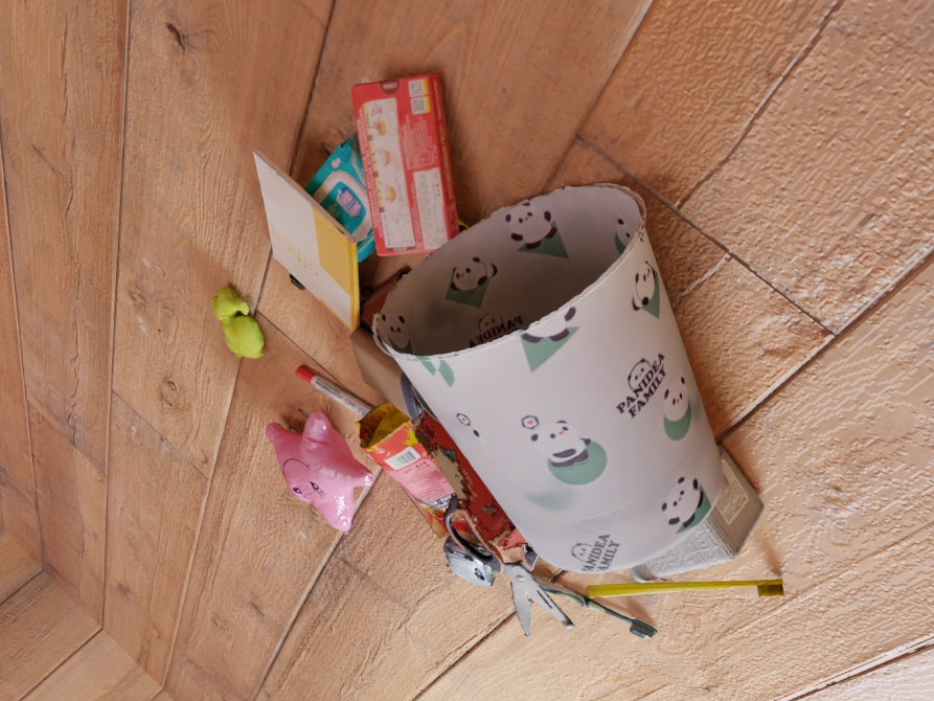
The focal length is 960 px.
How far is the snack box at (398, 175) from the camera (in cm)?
84.9
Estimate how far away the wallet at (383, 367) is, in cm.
105.5
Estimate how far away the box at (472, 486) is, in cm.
97.7
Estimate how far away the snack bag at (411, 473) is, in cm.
114.5
